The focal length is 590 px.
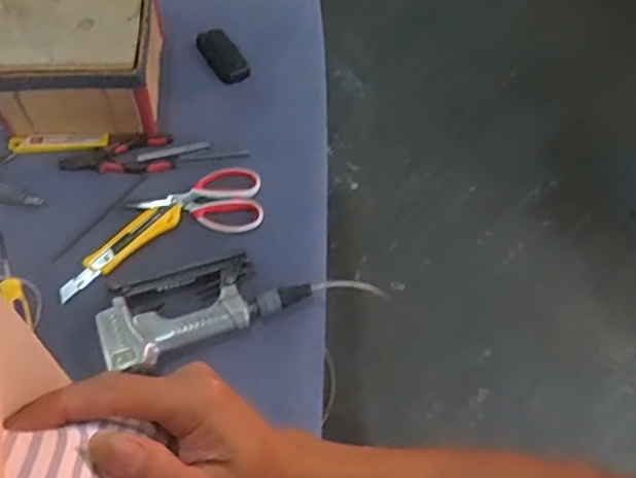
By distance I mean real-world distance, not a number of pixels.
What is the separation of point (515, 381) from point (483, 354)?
10.2cm

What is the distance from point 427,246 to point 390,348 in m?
0.32

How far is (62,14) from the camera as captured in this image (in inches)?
32.51

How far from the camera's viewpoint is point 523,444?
1.44 metres

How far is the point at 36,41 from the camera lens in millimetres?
792

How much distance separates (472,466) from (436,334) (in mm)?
1238

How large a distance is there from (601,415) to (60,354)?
1314mm

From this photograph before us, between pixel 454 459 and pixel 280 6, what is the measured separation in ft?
2.86

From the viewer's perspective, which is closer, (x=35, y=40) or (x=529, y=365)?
(x=35, y=40)

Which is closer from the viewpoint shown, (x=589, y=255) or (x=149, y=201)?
(x=149, y=201)

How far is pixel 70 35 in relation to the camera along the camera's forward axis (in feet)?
2.66

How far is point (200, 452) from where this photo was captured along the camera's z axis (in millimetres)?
272

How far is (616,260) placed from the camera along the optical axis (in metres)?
1.69

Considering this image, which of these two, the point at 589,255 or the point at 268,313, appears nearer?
the point at 268,313

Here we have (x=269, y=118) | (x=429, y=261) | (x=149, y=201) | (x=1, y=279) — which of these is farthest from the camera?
(x=429, y=261)

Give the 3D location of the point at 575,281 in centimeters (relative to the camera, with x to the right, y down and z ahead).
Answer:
(71.1, 11.8, 163.7)

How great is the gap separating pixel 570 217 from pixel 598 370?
432 mm

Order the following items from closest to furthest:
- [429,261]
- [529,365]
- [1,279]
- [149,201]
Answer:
1. [1,279]
2. [149,201]
3. [529,365]
4. [429,261]

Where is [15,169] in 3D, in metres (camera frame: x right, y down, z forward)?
(-0.423, -0.097, 0.832)

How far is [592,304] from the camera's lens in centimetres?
159.4

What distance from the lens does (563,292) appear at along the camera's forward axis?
5.346 feet

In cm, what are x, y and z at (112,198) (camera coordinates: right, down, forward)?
(-28.0, -5.5, 80.9)

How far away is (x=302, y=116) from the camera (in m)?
0.94
